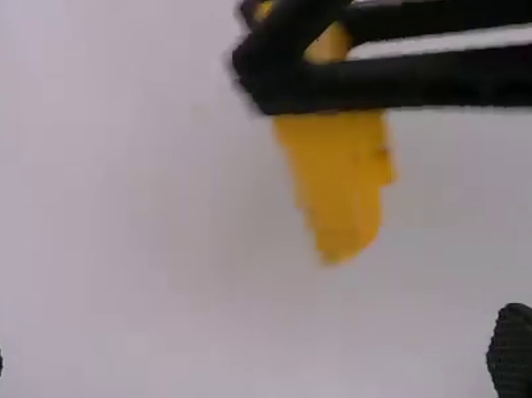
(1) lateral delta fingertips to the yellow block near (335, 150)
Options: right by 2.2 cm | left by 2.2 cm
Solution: right by 2.2 cm
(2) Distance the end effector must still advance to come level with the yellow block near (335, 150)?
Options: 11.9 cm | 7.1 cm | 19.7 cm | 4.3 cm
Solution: 4.3 cm
